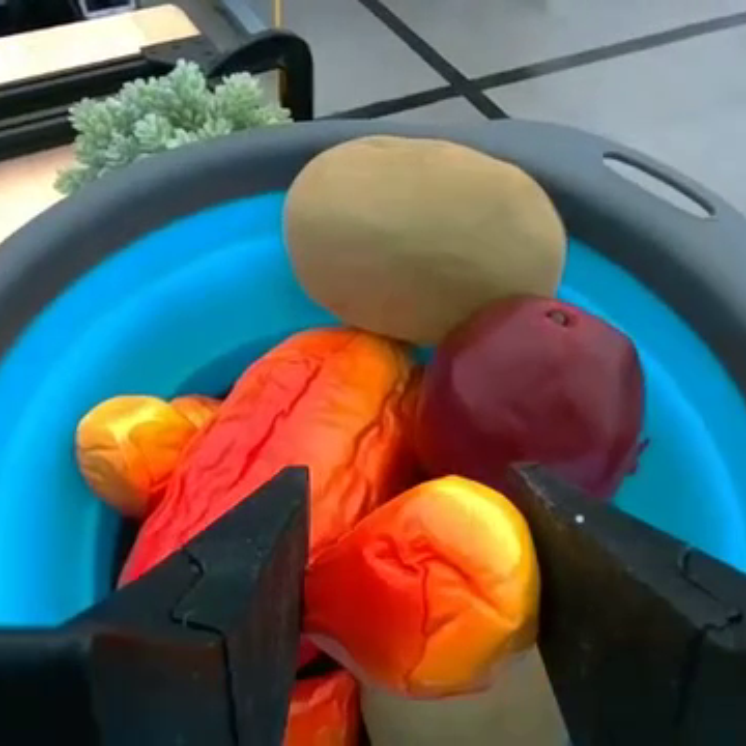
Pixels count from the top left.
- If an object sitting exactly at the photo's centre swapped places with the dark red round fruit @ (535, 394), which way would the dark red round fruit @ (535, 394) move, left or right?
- Left
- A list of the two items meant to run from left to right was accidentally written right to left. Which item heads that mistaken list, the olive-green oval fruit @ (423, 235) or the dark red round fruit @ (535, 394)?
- The dark red round fruit
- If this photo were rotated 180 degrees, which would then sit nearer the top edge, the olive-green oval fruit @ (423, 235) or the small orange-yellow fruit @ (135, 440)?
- The small orange-yellow fruit
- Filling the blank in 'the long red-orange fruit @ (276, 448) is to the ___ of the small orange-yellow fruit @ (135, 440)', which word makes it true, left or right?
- Right
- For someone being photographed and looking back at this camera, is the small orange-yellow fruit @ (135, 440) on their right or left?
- Right
